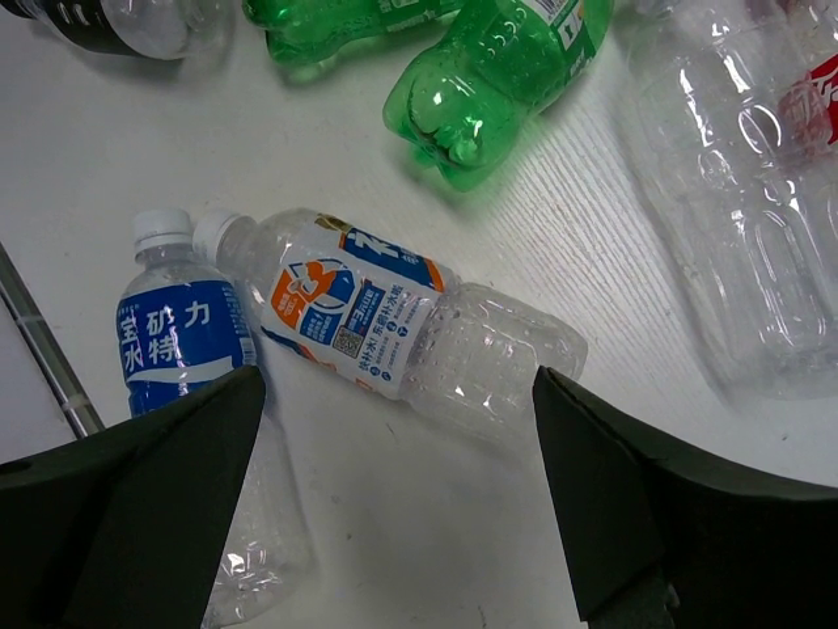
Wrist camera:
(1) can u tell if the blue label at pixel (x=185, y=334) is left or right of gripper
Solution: Left for the blue label at pixel (x=185, y=334).
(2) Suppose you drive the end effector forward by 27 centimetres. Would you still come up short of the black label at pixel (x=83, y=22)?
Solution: no
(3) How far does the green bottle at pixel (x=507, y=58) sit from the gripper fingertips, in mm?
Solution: About 154 millimetres straight-line.
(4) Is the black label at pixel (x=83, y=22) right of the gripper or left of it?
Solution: Hmm, left.
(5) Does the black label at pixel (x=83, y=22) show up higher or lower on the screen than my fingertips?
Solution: The black label at pixel (x=83, y=22) is higher in the picture.
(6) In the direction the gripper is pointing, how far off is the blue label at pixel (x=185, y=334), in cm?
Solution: Roughly 6.8 centimetres ahead of the tips.
